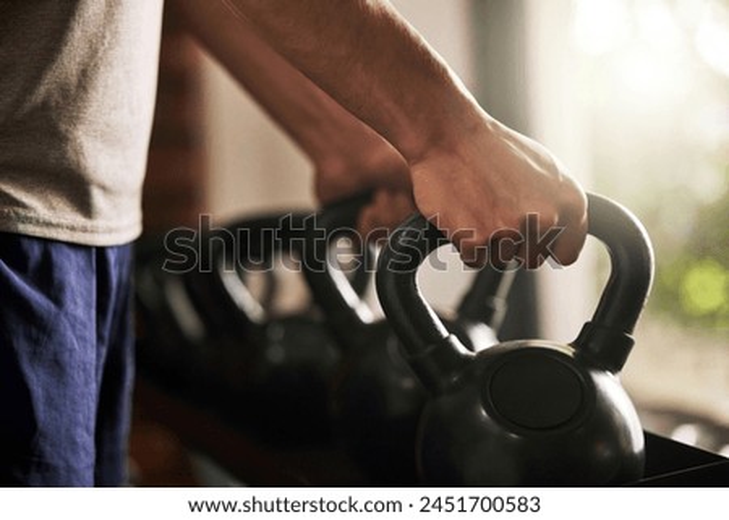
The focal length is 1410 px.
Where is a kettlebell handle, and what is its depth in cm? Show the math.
Location: (593, 332)
Edge pixels: (379, 294), (652, 281)
Size in pixels = √((652 − 379)² + (294 − 281)²) = 273 px
Physical size ≈ 18.0 cm
Depth = focal length × physical size ÷ size in pixels = 1410 × 18.0 ÷ 273 = 93.0 cm
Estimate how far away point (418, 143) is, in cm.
95.2
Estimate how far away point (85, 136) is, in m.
1.00
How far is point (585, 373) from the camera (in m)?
0.91
